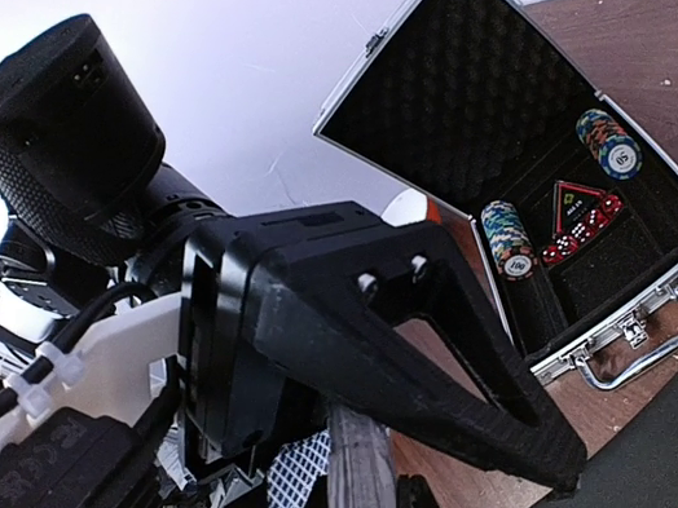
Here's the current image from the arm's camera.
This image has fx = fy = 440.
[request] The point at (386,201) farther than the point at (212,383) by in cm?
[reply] 65.4 centimetres
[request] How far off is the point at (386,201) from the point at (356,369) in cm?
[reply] 68.9 centimetres
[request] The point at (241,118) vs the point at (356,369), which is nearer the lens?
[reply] the point at (356,369)
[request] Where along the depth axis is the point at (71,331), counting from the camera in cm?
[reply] 9.3 centimetres
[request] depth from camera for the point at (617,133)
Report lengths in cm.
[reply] 32.4 centimetres
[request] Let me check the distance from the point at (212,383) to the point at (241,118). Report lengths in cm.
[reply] 60.5 centimetres
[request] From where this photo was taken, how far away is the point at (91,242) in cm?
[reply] 14.1 centimetres
